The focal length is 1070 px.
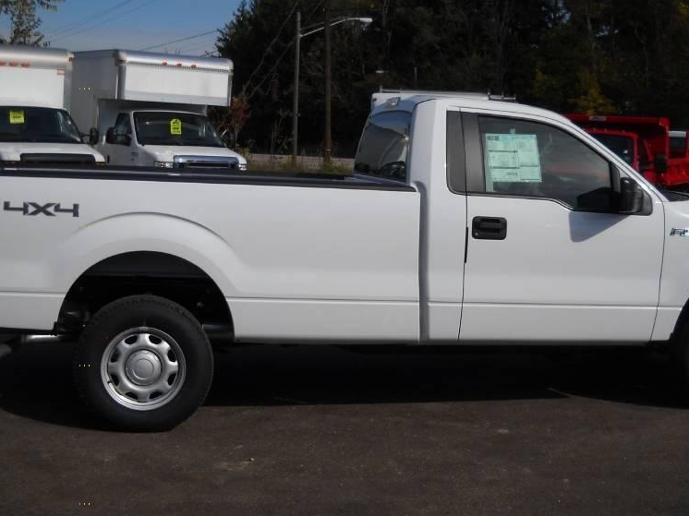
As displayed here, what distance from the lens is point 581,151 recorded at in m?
6.84

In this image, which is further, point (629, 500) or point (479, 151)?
point (479, 151)

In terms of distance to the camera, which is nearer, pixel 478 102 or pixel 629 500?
pixel 629 500

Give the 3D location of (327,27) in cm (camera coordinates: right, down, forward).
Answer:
(-59, -796, 3677)

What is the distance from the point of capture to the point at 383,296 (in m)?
6.52

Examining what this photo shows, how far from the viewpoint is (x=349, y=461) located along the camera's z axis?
19.7 feet

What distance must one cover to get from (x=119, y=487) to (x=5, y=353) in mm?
1351

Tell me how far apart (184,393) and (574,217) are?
2.65 metres

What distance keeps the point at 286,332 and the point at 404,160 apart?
1382 millimetres

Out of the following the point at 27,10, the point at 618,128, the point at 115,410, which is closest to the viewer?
the point at 115,410

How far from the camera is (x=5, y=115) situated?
18.5 m

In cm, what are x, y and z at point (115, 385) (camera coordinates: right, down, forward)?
(-136, 76, 636)

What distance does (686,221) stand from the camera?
6.86m

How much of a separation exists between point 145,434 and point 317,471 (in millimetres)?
1215

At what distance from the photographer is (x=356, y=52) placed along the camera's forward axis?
65.2 meters

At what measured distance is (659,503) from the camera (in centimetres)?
536

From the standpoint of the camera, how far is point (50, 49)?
20.0 metres

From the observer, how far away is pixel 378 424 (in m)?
6.78

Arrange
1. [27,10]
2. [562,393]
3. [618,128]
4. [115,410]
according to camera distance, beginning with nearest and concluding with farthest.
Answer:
[115,410] → [562,393] → [618,128] → [27,10]

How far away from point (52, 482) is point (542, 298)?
3.11 meters

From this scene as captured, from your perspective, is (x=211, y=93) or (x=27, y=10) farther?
(x=27, y=10)

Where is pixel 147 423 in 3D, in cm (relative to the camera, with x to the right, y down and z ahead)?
(-117, 98, 636)

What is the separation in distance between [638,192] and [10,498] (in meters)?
4.14
